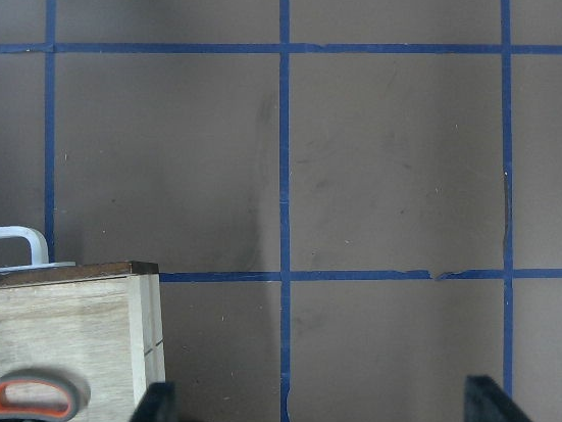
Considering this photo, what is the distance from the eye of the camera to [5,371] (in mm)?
373

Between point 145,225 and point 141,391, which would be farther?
point 145,225

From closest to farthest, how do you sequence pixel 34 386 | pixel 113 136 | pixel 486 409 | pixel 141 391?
1. pixel 486 409
2. pixel 141 391
3. pixel 34 386
4. pixel 113 136

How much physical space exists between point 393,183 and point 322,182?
75mm

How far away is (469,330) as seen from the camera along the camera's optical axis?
1.655 ft

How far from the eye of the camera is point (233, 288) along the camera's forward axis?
19.53 inches

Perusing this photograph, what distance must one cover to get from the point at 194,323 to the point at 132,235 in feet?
0.37

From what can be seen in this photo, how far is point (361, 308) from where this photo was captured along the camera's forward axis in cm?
50.1

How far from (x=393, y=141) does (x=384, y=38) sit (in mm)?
109

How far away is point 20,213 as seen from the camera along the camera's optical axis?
489 millimetres

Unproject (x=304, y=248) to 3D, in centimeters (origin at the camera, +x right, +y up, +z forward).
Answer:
(2.5, -4.0, 49.9)

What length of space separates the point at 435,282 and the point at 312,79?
25.1 cm

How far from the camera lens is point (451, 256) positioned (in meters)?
0.50

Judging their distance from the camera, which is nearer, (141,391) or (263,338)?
(141,391)

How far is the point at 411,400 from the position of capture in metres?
0.50

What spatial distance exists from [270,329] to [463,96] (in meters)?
0.32

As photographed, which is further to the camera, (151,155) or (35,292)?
(151,155)

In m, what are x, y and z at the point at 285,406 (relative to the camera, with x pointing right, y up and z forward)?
(0.004, -0.206, 0.498)

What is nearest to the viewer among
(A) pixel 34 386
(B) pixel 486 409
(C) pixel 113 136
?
(B) pixel 486 409

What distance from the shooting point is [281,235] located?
49.8 centimetres

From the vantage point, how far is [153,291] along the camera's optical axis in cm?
37.6

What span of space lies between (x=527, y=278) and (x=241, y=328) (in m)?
0.31

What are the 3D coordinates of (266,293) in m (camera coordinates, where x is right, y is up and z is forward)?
(-0.015, -0.087, 0.497)
